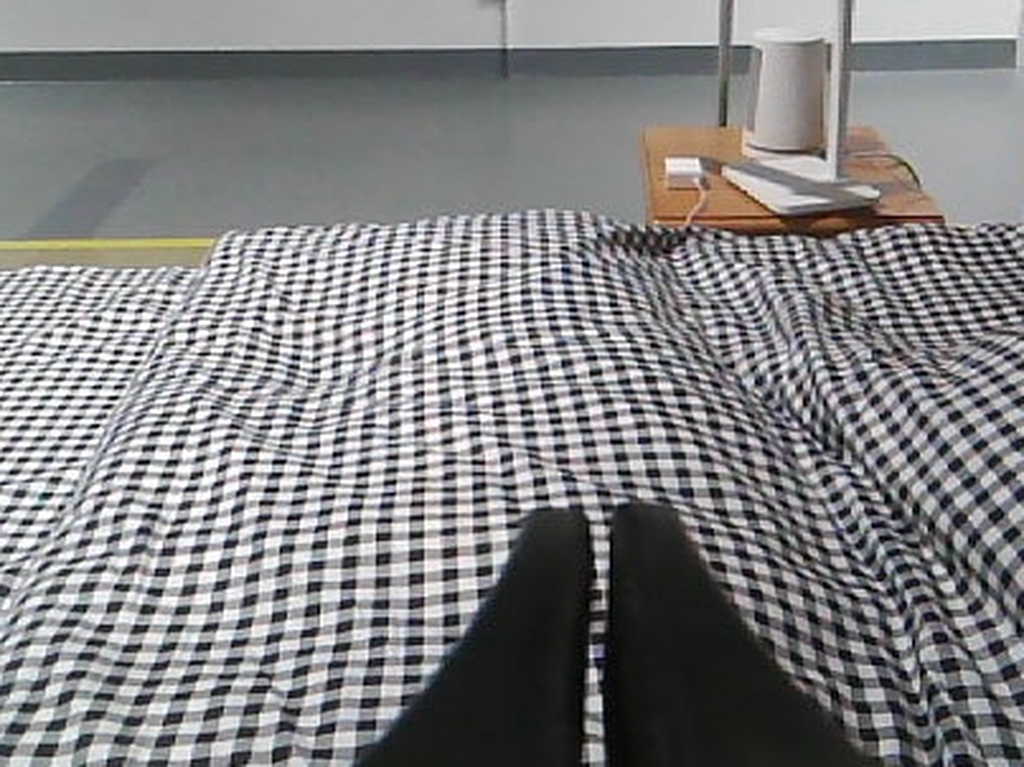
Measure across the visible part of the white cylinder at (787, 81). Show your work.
Physical span ≈ 18.5 cm
Endpoints: (784, 153), (790, 31)
Span in the image = √((790 - 784)² + (153 - 31)²) = 122 px
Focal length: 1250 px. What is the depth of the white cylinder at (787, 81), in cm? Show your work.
Distance = focal length · physical span / span in the image = 1250 · 18.5 / 122 = 189.5 cm
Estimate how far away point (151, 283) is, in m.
1.491
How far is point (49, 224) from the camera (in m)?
3.274
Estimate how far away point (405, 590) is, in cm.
76.9
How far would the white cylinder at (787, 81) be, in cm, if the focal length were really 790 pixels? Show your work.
Distance = focal length · physical span / span in the image = 790 · 18.5 / 122 = 119.8 cm
